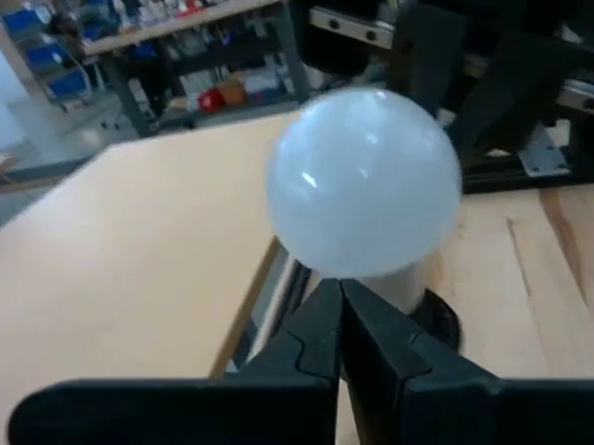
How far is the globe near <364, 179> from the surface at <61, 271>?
~27.8 in
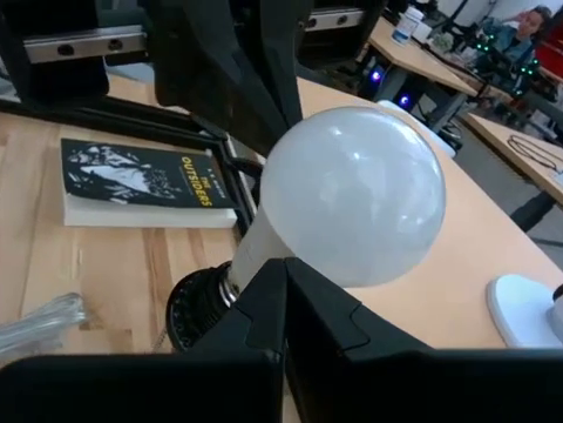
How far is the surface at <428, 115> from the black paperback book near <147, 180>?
~117.1 in
